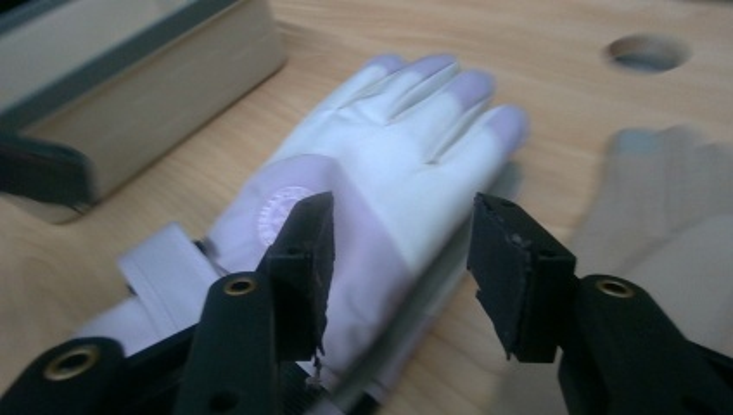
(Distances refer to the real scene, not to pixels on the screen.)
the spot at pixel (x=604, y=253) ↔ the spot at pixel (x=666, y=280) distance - 27 millimeters
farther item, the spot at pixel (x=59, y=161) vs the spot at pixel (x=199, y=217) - the spot at pixel (x=199, y=217)
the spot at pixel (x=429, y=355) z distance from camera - 173 millimeters
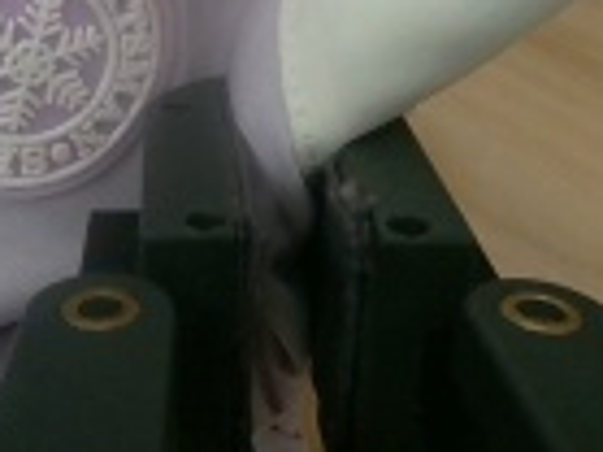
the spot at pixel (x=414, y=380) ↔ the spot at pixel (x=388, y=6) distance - 33 millimeters
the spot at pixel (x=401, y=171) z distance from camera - 90 millimeters
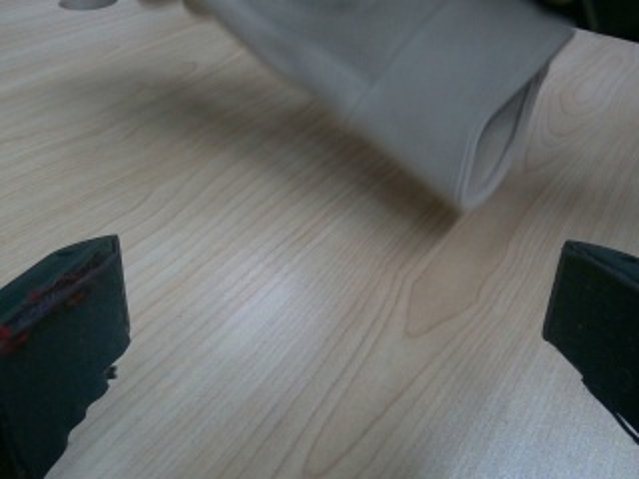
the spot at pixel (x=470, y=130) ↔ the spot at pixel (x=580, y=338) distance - 100 millimeters
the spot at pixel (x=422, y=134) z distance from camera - 171 millimeters
